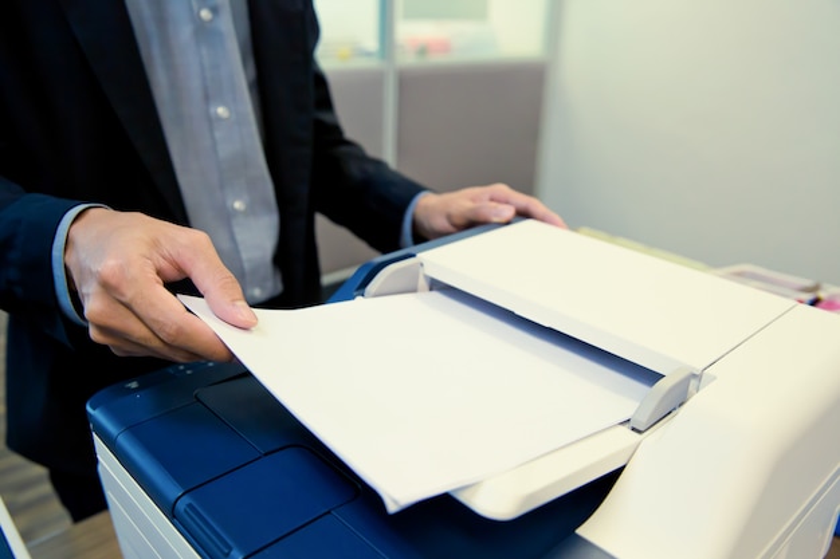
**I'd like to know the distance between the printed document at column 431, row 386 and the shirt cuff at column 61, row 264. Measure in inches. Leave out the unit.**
11.7

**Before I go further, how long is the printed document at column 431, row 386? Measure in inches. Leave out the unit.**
12.1

